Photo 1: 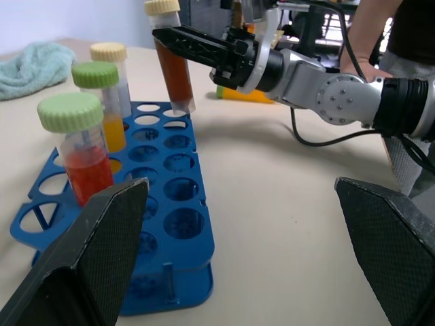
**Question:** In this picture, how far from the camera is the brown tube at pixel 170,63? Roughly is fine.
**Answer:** ~0.28 m.

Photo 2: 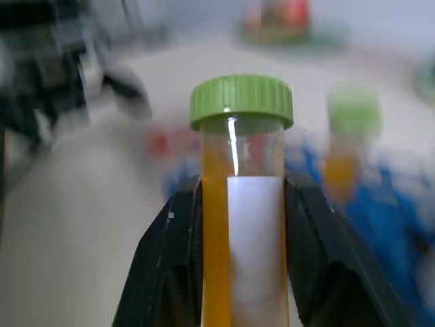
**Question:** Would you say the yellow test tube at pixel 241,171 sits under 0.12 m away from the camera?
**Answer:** Yes.

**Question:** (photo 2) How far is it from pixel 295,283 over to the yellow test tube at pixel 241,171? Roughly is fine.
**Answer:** ~0.04 m.

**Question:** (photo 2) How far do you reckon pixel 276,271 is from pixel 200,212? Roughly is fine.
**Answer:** ~0.03 m.

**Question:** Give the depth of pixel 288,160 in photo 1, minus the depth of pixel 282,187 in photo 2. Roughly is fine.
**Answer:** 0.24 m.

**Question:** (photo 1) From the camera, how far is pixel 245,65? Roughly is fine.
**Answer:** ~0.27 m.

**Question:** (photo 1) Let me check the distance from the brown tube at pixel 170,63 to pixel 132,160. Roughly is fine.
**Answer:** ~0.11 m.

